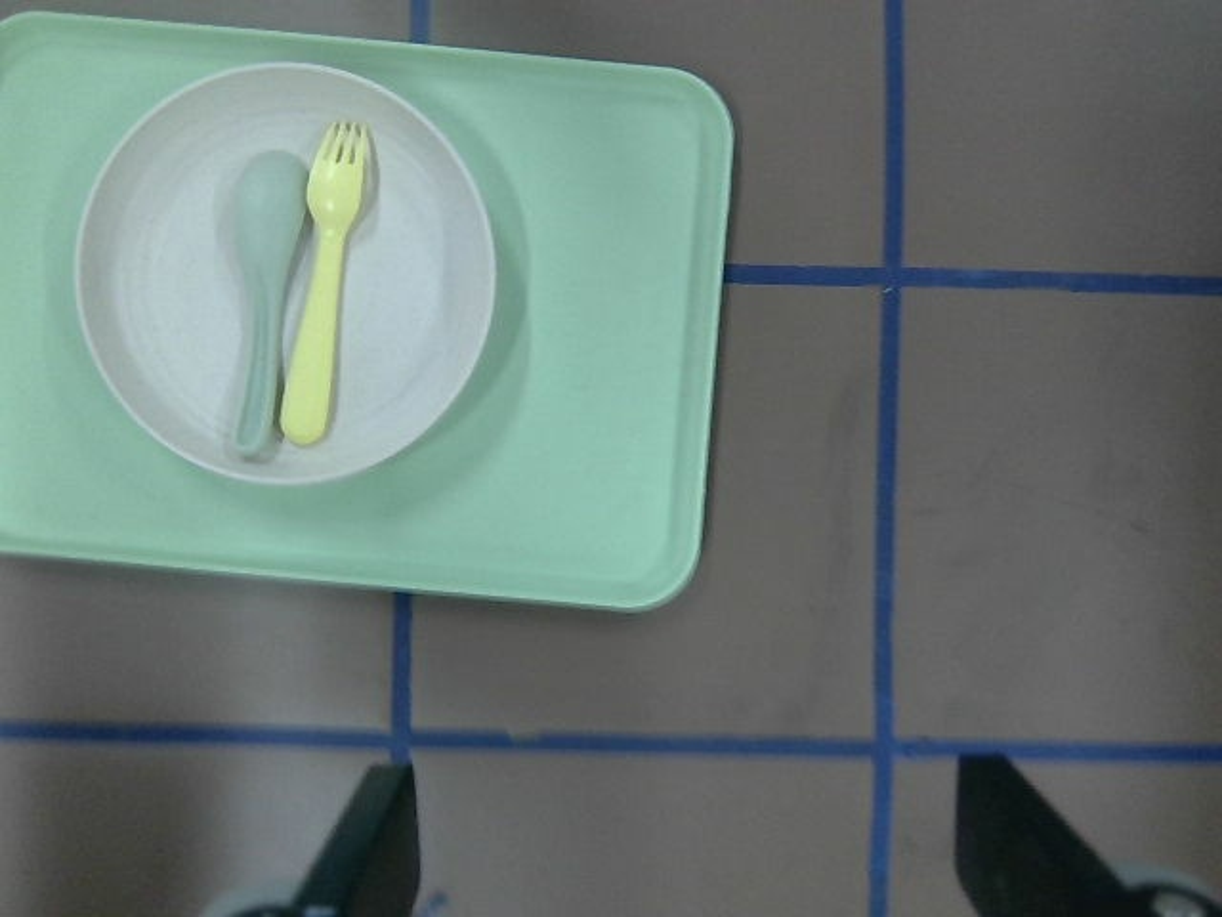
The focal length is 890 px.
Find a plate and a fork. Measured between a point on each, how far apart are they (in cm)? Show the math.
Plate: at (159, 281), depth ~ 44.0 cm
Fork: at (337, 172), depth ~ 43.3 cm
Offset in the image plane ~ 10.5 cm
Depth offset = 44.0 - 43.3 = 0.7 cm
Straight-line distance = sqrt(offset in the image plane**2 + depth offset**2) = sqrt(10.5**2 + 0.7**2) = 10.5 cm
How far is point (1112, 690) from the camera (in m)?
0.452
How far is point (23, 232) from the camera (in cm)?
44.8
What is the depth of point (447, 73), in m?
0.449
